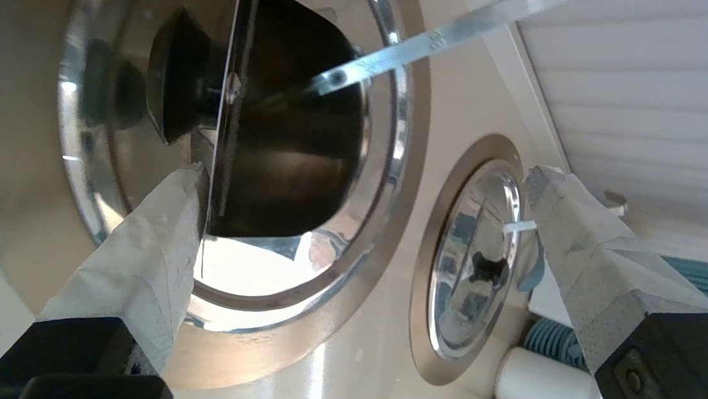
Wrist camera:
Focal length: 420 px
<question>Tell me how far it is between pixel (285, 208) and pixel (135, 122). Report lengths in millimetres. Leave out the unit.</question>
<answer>103</answer>
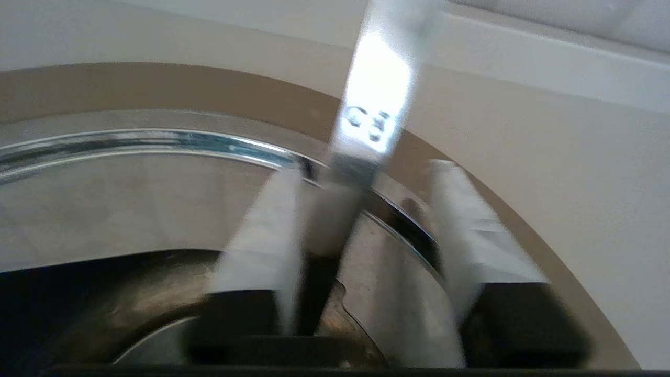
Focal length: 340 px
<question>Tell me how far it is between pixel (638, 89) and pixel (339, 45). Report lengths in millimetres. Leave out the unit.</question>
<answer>183</answer>
